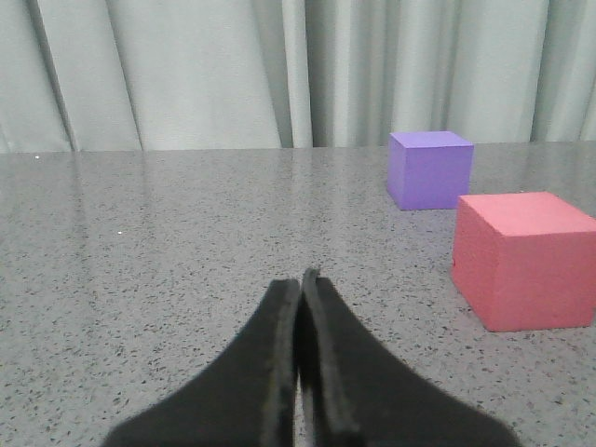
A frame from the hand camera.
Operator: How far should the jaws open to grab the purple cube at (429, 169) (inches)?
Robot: 3.0 inches
